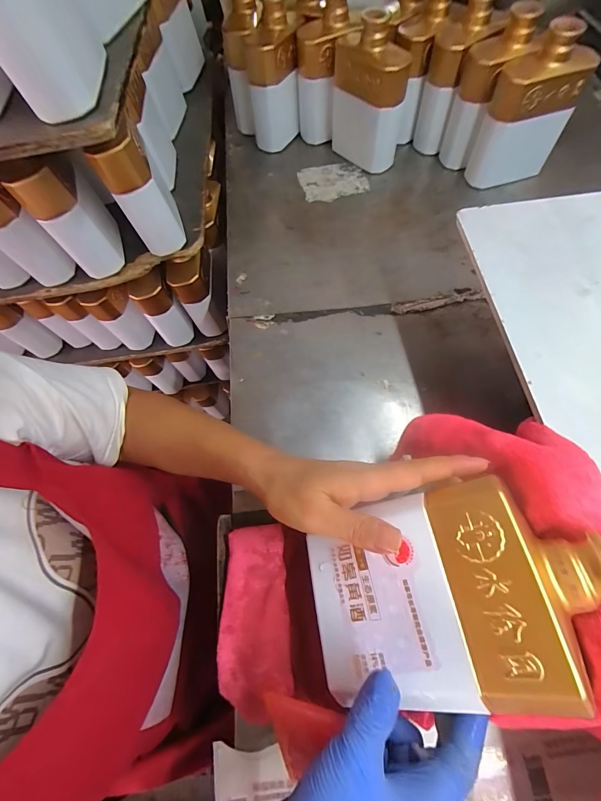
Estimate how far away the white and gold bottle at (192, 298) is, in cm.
56.8
